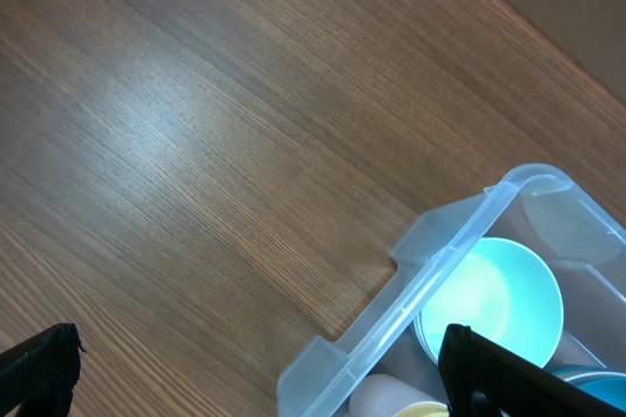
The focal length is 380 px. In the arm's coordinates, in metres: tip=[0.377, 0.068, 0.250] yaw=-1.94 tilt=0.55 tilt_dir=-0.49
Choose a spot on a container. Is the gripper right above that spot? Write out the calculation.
Container: at (536, 210)
Going straight down, the gripper lands at: (240, 270)
Gap right in the picture ≈ 0.212 m
Gap up in the picture ≈ 0.052 m
Picture right, in the arm's axes = (cos(yaw), sin(yaw)) = (cos(-1.94), sin(-1.94)) = (-0.361, -0.933)
Picture up, in the arm's axes = (-sin(yaw), cos(yaw)) = (0.933, -0.361)
Move = gap right · picture right + gap up · picture up = 0.212 · (-0.361, -0.933) + 0.052 · (0.933, -0.361) = (-0.028, -0.217) m
Target = tip + move = (0.377, 0.068) + (-0.028, -0.217) = (0.349, -0.149) m
Length of the move = √((-0.028)² + (-0.217)²) = 0.219 m
Lined up (within 0.02 m)? 0.219 ≥ 0.02, so no
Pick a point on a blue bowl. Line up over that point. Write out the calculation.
Blue bowl: at (497, 295)
Going straight down, the gripper lands at: (240, 270)
Gap right in the picture ≈ 0.235 m
Gap up in the picture ≈ -0.020 m
Picture right, in the arm's axes = (cos(yaw), sin(yaw)) = (cos(-1.94), sin(-1.94)) = (-0.361, -0.933)
Picture up, in the arm's axes = (-sin(yaw), cos(yaw)) = (0.933, -0.361)
Move = gap right · picture right + gap up · picture up = 0.235 · (-0.361, -0.933) + (-0.020) · (0.933, -0.361) = (-0.103, -0.212) m
Target = tip + move = (0.377, 0.068) + (-0.103, -0.212) = (0.274, -0.144) m
Length of the move = √((-0.103)² + (-0.212)²) = 0.236 m
Lined up before the move (within 0.02 m)? 0.236 ≥ 0.02, so no
